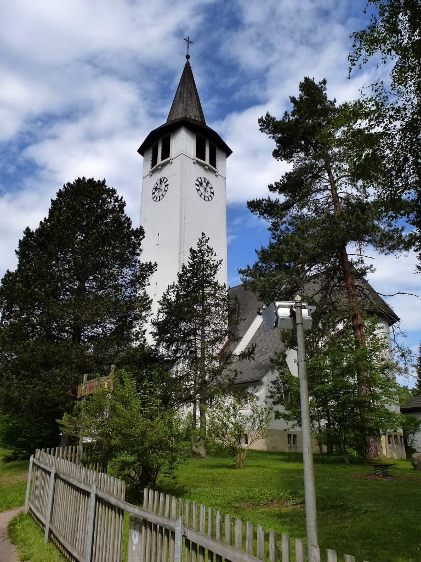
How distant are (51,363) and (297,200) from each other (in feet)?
43.6

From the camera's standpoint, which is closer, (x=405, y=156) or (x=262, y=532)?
(x=262, y=532)

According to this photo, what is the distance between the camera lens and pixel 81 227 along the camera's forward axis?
896 inches

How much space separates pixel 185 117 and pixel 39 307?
78.6 feet

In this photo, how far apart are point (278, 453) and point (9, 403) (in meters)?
14.6

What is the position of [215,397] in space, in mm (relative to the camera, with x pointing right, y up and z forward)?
(221, -5492, 21625)

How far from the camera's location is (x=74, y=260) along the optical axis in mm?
21688

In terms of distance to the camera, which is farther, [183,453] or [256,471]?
[256,471]

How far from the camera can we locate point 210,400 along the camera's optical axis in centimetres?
2250

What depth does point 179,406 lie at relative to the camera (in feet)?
69.3

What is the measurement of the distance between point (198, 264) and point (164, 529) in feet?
69.8

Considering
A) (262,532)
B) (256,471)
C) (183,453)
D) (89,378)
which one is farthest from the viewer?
(89,378)

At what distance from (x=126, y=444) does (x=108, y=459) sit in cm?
82

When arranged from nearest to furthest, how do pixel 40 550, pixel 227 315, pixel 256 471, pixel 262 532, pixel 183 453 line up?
1. pixel 262 532
2. pixel 40 550
3. pixel 183 453
4. pixel 256 471
5. pixel 227 315

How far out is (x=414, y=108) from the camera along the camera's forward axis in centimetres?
886

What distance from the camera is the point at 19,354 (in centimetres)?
1881

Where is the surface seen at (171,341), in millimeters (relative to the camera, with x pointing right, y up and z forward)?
(-2066, -3209, 24406)

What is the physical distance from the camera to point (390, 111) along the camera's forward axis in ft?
30.8

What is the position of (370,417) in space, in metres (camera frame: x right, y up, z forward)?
(6.03, -5.16, 17.22)

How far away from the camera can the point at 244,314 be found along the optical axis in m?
35.5

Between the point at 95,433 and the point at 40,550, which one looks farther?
the point at 95,433

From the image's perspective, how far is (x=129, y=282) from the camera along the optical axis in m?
23.3

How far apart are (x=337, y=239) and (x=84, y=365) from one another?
1170 centimetres
